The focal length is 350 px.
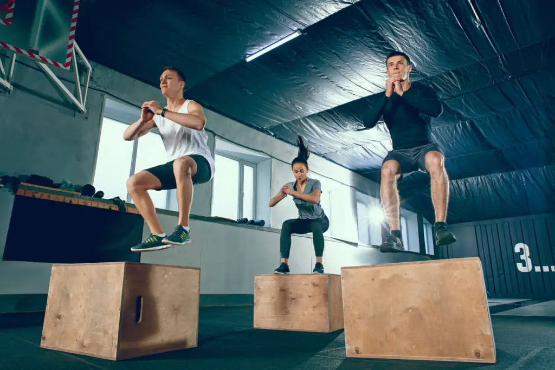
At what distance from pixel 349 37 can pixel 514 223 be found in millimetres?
7846

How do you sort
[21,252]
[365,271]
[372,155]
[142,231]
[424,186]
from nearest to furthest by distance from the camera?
[365,271] < [21,252] < [142,231] < [372,155] < [424,186]

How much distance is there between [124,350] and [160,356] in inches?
7.5

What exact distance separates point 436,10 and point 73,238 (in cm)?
449

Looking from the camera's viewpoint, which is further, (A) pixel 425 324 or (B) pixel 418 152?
(B) pixel 418 152

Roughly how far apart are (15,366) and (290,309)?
6.51 ft

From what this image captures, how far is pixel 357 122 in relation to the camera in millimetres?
6016

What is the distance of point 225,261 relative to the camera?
5184 mm

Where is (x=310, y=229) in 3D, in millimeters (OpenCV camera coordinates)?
(335, 459, 3523)

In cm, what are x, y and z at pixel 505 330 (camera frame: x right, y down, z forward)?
(177, 113, 268)

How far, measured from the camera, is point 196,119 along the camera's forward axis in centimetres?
186

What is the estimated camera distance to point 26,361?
1.65 metres

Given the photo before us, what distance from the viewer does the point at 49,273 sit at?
353cm

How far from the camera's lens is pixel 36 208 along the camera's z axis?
11.3ft

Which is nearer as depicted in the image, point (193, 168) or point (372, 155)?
point (193, 168)

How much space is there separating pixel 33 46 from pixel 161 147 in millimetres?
2347

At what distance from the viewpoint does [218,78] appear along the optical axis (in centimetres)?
487

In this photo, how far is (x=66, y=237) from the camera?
362 centimetres

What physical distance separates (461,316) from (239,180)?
198 inches

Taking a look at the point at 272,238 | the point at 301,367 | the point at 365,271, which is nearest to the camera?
the point at 301,367

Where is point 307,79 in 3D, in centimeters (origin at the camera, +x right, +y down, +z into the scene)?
(41, -148, 485)

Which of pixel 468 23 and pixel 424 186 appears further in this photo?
pixel 424 186

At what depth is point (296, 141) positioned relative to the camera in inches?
271
